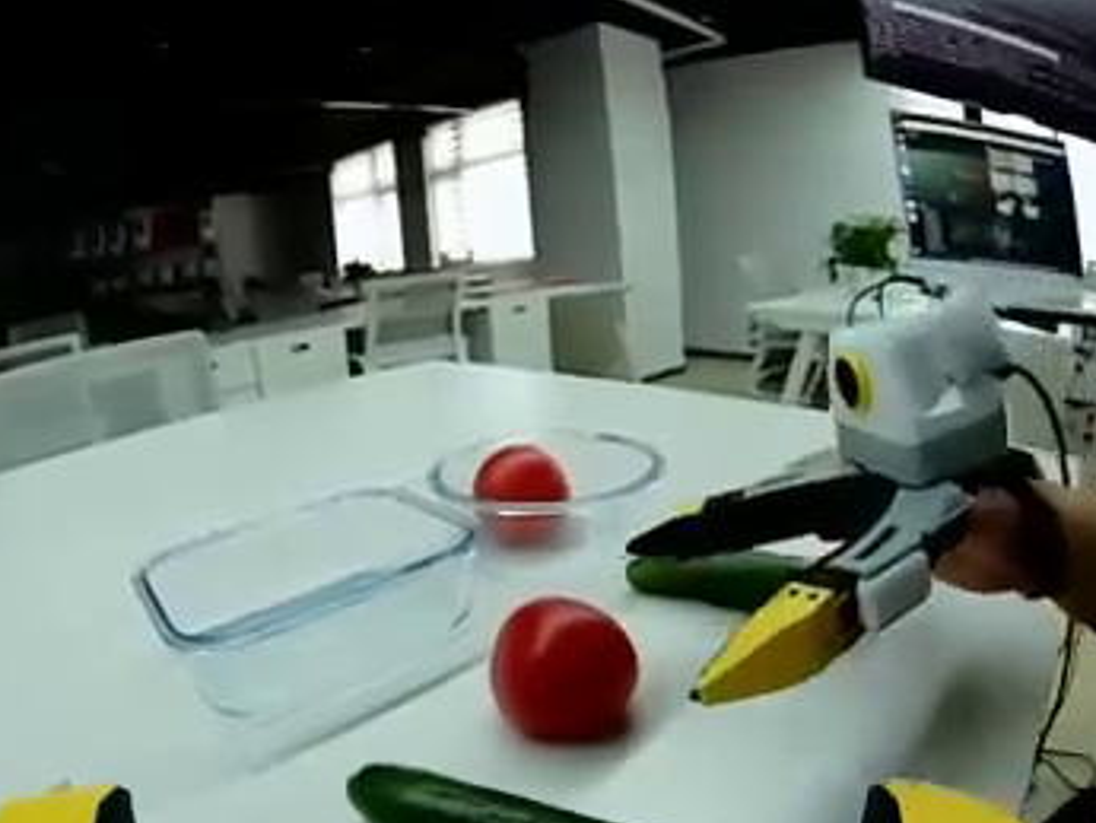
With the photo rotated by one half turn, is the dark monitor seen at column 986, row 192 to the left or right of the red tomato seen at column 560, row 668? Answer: left
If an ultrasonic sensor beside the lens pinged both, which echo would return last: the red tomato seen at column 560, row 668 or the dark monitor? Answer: the dark monitor
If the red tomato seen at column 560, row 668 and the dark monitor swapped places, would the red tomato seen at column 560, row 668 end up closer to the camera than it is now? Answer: no
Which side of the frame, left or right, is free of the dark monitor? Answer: left
